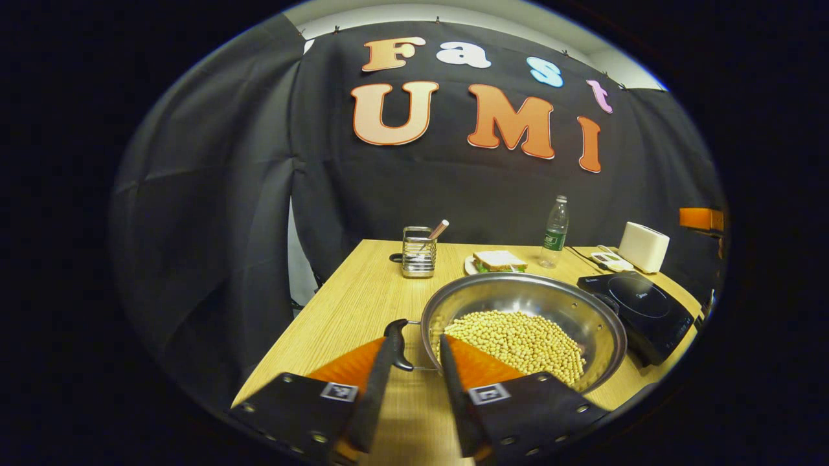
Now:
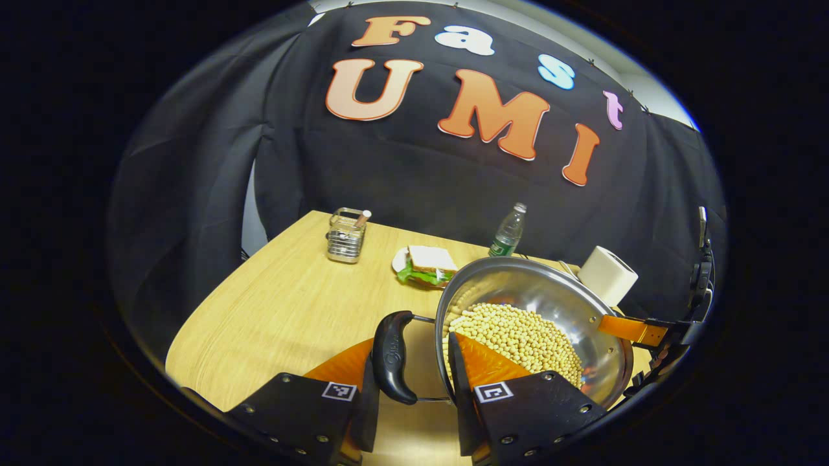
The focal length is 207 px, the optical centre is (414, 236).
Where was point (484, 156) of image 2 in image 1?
[512, 163]
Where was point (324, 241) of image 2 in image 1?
[390, 263]
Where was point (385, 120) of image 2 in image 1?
[417, 142]
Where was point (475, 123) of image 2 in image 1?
[498, 134]
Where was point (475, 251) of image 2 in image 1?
[526, 250]
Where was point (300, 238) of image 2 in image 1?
[366, 263]
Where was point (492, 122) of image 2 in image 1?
[512, 130]
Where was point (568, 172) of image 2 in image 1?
[584, 162]
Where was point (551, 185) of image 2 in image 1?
[573, 177]
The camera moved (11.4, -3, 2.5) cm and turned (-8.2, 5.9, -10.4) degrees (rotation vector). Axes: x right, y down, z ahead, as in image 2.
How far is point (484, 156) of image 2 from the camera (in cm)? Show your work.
Same point in image 1: (512, 163)
Lens distortion: too large to triangulate
Depth ≈ 59.9 cm
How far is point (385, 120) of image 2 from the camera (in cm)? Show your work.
Same point in image 1: (417, 142)
Lens distortion: too large to triangulate
Depth ≈ 57.1 cm
